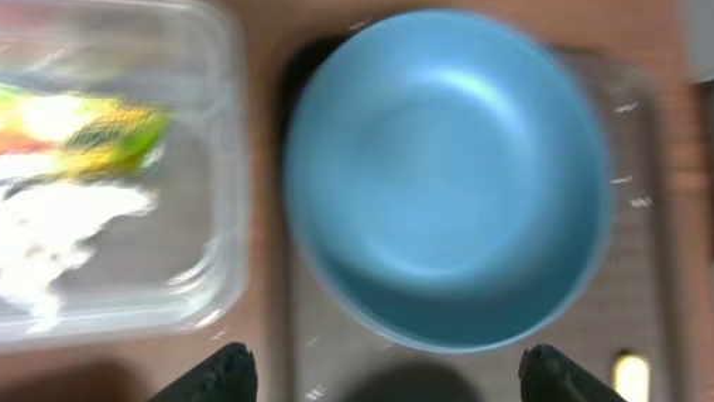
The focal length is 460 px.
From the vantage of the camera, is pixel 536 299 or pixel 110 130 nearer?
pixel 110 130

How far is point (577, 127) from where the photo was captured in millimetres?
292

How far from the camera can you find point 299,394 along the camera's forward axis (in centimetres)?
27.8

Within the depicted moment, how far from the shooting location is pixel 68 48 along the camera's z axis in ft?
0.906

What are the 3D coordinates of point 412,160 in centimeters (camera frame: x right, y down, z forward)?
(3.8, -2.8, 31.2)

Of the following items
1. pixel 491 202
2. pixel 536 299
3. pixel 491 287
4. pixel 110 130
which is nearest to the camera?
pixel 110 130

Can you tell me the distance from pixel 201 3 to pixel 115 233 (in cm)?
15.3

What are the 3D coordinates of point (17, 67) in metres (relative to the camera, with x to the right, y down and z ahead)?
(-0.190, -0.075, 0.269)

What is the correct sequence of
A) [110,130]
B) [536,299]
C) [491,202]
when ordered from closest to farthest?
[110,130]
[536,299]
[491,202]

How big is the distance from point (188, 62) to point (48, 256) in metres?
0.134

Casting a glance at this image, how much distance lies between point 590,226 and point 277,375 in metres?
0.216

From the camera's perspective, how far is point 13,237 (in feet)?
0.716

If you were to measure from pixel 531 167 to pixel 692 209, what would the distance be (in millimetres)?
160

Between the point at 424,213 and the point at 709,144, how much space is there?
26.7 centimetres

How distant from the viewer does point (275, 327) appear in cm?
28.1

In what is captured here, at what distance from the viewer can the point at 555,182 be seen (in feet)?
1.004

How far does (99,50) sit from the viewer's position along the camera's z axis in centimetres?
27.9

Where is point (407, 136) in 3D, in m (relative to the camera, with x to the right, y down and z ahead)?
(0.035, -0.044, 0.313)

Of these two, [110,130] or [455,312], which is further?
[455,312]

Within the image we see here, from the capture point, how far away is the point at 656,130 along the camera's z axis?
348 mm

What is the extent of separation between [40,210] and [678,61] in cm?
46.8

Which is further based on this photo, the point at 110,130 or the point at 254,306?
the point at 254,306

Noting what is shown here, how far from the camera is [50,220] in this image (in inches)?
9.00
